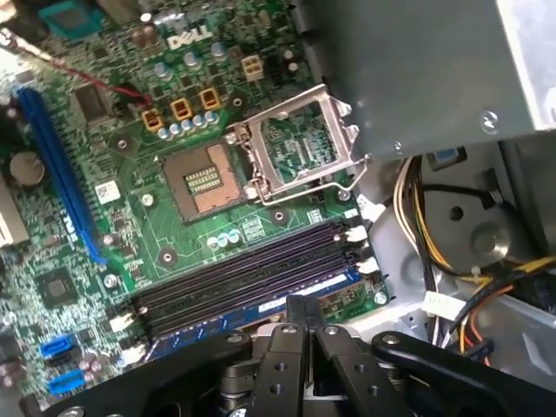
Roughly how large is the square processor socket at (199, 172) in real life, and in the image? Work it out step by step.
Actual span ≈ 4.0 cm
Opposite edges: (191, 150), (214, 212)
Span in pixels = √((214 - 191)² + (212 - 150)²) = 66 px
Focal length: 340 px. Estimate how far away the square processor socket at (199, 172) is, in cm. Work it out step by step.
Depth = focal length × actual span / span in pixels = 340 × 4.0 / 66 = 20.6 cm
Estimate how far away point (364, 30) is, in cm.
14.3
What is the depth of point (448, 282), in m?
0.23
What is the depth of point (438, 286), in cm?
23.8
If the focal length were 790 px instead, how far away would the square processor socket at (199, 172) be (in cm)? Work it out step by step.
Depth = focal length × actual span / span in pixels = 790 × 4.0 / 66 = 47.9 cm
